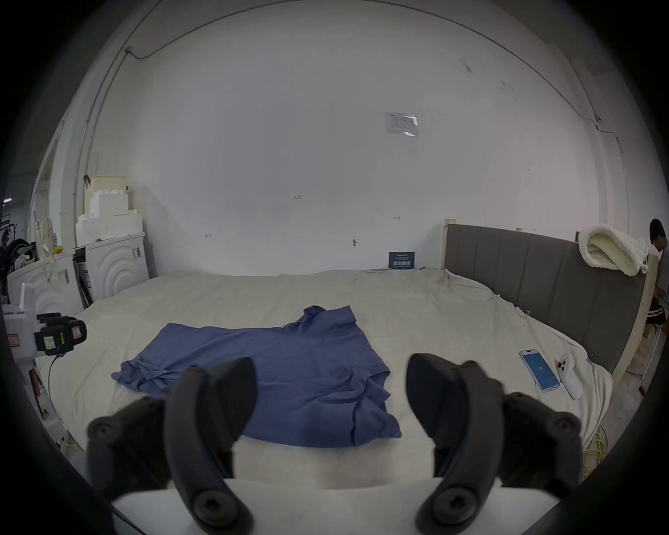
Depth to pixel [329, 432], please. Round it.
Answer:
0.25 meters
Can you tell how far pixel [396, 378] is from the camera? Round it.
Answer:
0.37 meters
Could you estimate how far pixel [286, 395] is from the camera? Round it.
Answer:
0.33 meters
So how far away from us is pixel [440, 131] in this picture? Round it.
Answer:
1.01 meters
